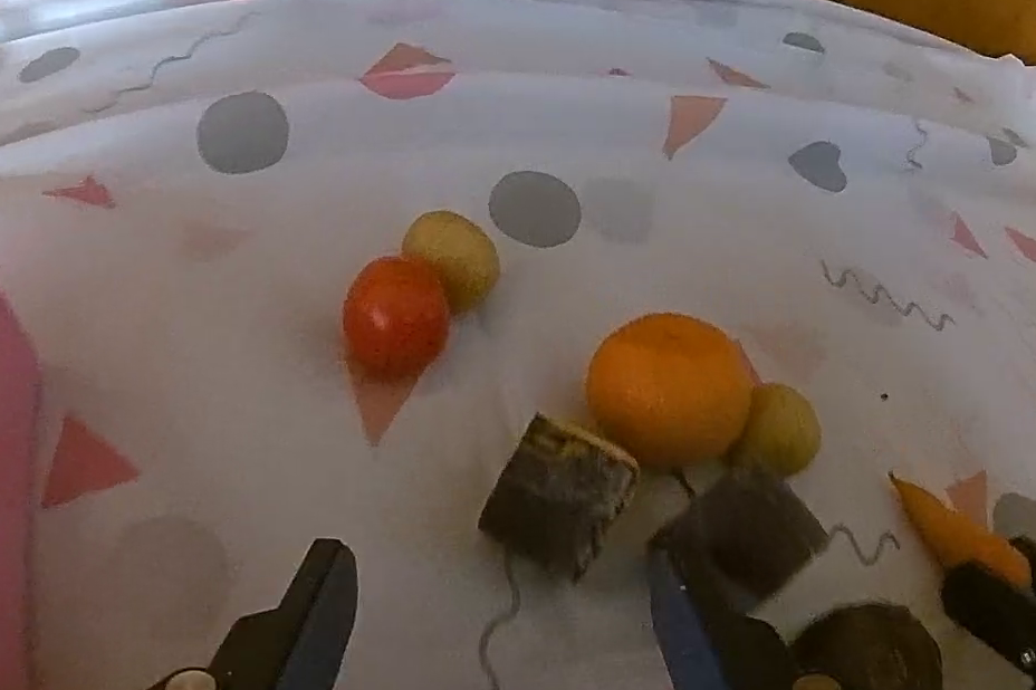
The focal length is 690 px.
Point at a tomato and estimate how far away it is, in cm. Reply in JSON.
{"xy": [397, 313], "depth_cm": 16.1}
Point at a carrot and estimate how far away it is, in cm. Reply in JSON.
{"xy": [950, 534], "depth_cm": 16.2}
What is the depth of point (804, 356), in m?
0.206
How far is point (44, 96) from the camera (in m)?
0.220
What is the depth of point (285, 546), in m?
0.142
